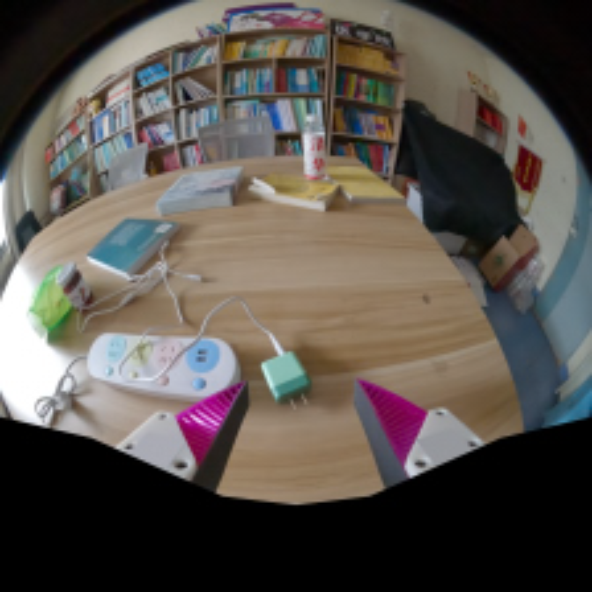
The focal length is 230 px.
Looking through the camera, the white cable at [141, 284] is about three hundred forty-four millimetres away.
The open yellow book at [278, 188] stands thirty-nine millimetres high.
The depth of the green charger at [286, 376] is two hundred twenty-six millimetres.
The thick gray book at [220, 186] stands forty-six millimetres high.
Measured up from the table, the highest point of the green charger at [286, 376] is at thirty millimetres.
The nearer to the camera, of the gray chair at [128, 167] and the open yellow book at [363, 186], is the open yellow book.
